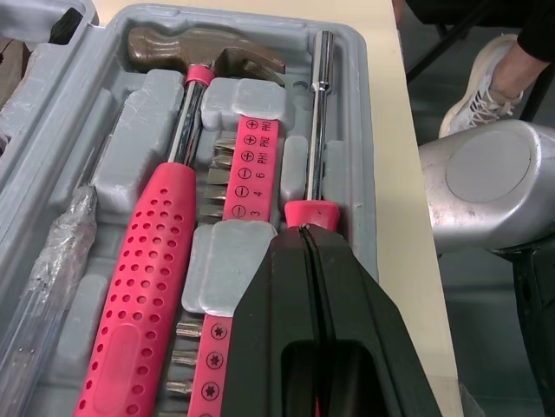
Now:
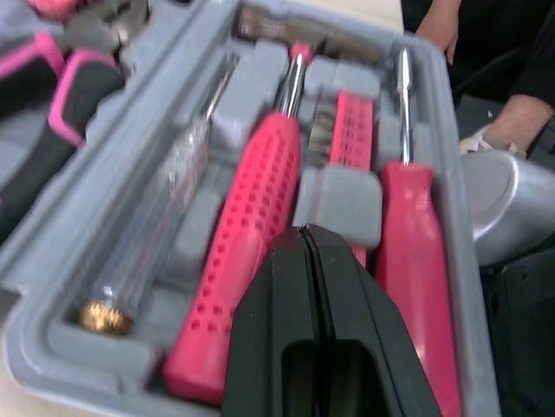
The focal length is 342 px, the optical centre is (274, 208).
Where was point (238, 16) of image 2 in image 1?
[126, 42]
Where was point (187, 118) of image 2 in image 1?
[65, 193]
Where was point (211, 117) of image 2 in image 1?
[93, 184]
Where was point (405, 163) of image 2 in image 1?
[308, 200]
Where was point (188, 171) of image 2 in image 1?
[65, 260]
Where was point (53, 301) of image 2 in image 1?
out of view
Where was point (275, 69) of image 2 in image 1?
[165, 106]
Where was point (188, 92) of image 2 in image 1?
[66, 160]
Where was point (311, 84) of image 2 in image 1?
[209, 114]
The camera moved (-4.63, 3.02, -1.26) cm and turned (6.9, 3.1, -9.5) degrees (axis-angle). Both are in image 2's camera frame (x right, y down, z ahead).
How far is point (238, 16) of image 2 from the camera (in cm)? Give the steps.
In image 1: (126, 42)
Lens distortion: small
With the camera's turn undone = (126, 42) rotated by (-6.9, -3.1, 9.5) degrees = (138, 65)
Parallax in x = 138 - 238 = -100 px
Pixels from centre = 138 - 274 = -136 px
Depth = (focal length * move right - pixels from centre * move ahead) / parallax = (342 * (-4.63) - (-136) * (-1.26)) / (-100) = (-1583.46 - 171.36) / (-100) = -1754.82 / (-100) = 17.5 cm
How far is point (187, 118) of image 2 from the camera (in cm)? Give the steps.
In image 1: (65, 193)
Lens distortion: small
With the camera's turn undone = (65, 193) rotated by (-6.9, -3.1, 9.5) degrees = (42, 197)
Parallax in x = 42 - 187 = -145 px
Pixels from centre = 42 - 274 = -232 px
Depth = (focal length * move right - pixels from centre * move ahead) / parallax = (342 * (-4.63) - (-232) * (-1.26)) / (-145) = (-1583.46 - 292.32) / (-145) = -1875.78 / (-145) = 12.9 cm
